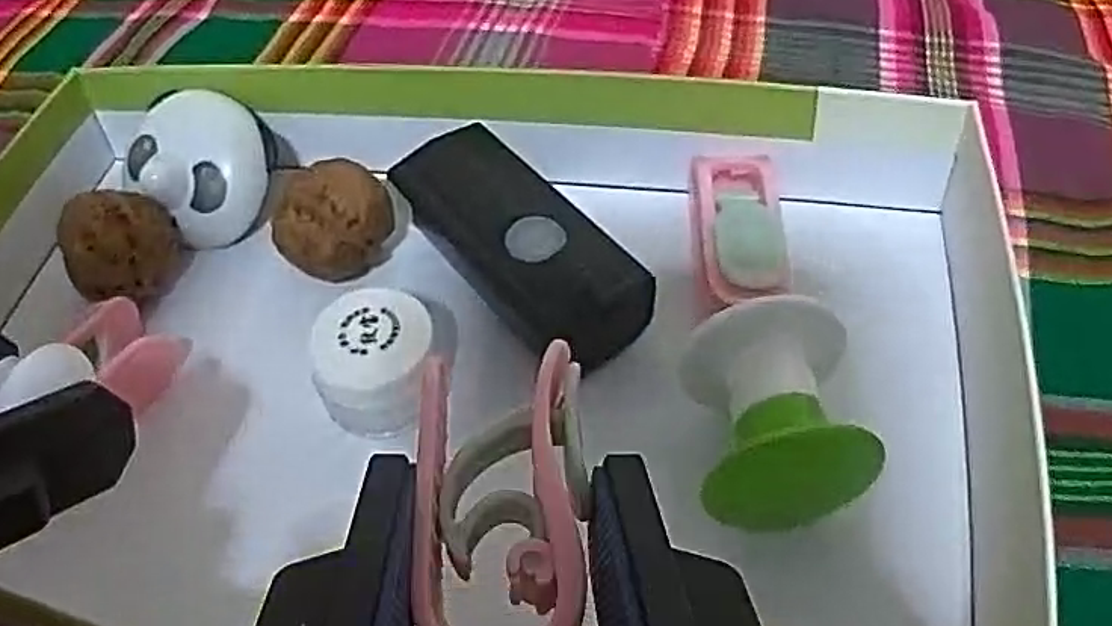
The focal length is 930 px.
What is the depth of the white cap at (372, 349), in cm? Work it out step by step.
Physical span ≈ 3.0 cm
Endpoints: (346, 428), (393, 287)
Span in the image = √((393 − 346)² + (428 − 287)²) = 149 px
Depth = focal length × physical span ÷ span in the image = 930 × 3.0 ÷ 149 = 18.7 cm
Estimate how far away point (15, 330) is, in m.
0.22
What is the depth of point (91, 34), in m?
0.33
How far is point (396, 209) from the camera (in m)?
0.23
